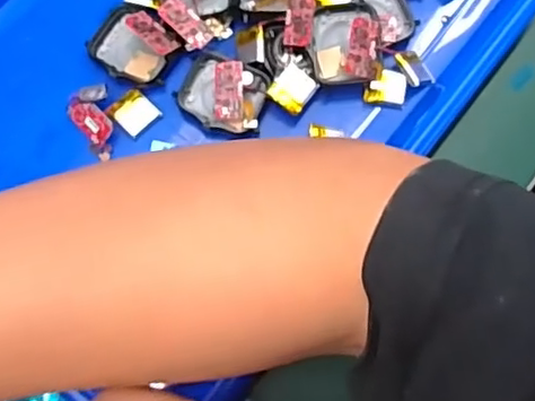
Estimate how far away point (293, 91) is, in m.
0.345
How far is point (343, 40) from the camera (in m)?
0.346
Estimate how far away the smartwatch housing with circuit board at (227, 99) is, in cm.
35.1
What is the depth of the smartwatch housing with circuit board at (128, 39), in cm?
35.8
